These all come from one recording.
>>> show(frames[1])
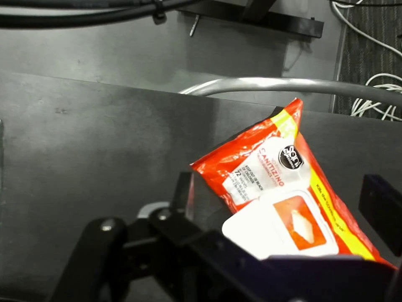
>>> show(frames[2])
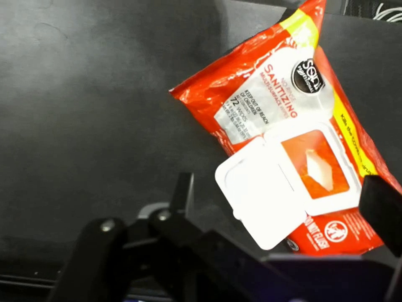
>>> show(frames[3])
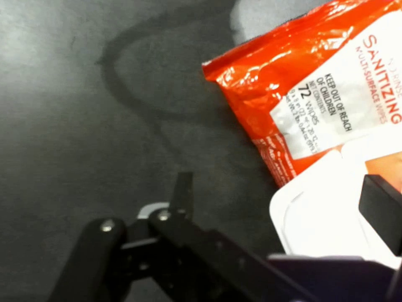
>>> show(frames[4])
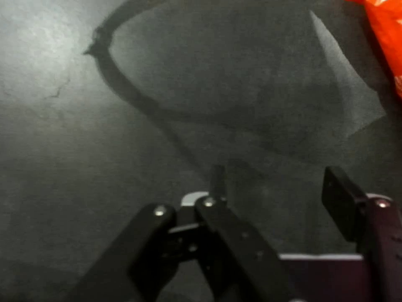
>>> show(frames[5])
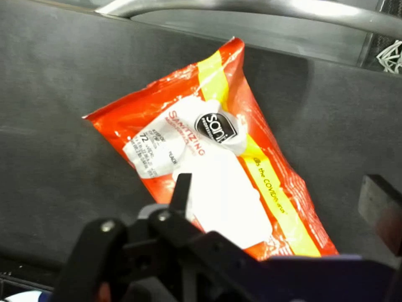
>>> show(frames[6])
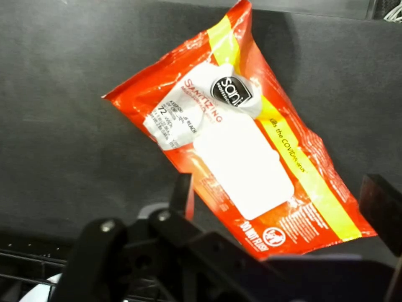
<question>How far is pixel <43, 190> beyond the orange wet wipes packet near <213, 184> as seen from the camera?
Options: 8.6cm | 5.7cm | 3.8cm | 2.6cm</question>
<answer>8.6cm</answer>
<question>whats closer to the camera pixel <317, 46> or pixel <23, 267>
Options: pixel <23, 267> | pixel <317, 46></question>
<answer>pixel <317, 46></answer>
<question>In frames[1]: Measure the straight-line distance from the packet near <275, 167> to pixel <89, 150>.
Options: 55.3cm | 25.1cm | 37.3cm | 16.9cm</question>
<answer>25.1cm</answer>
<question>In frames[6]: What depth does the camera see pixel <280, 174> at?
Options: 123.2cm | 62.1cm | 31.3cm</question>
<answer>31.3cm</answer>
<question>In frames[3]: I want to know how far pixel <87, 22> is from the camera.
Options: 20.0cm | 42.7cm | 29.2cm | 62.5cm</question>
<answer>20.0cm</answer>
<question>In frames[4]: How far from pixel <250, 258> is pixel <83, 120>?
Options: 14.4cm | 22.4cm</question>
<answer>14.4cm</answer>
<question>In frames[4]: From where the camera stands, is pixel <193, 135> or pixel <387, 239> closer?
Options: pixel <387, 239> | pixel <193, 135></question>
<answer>pixel <387, 239></answer>
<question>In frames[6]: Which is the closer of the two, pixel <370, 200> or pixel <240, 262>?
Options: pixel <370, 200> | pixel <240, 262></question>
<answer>pixel <240, 262></answer>
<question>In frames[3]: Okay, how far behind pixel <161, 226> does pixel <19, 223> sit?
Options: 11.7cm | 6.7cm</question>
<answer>11.7cm</answer>
